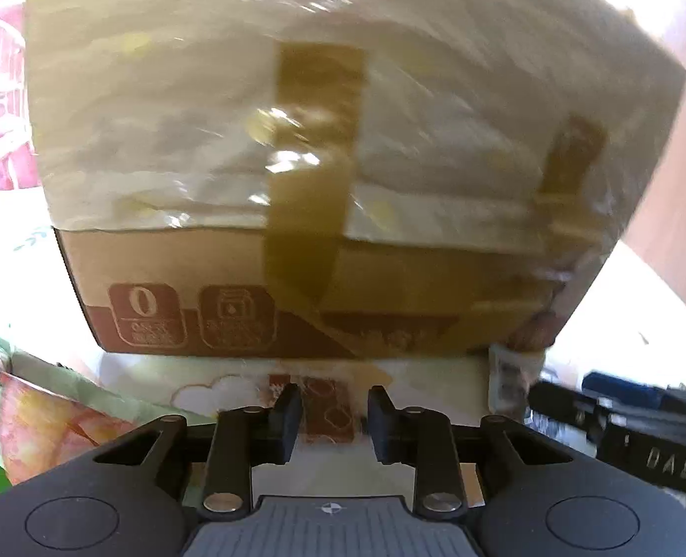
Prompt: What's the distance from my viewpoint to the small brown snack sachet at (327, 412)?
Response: 17.3cm

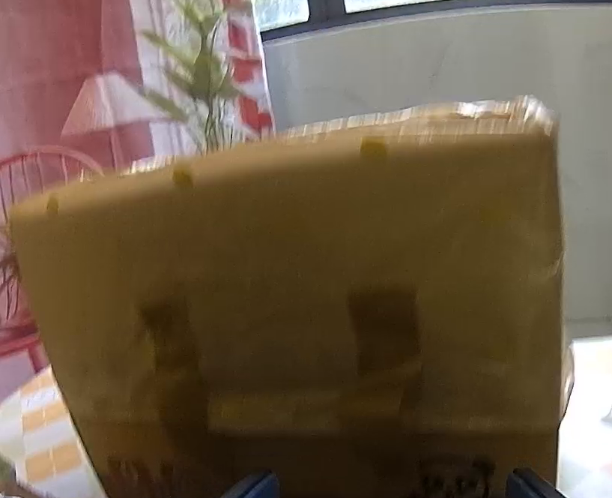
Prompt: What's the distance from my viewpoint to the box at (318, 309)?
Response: 24.2cm

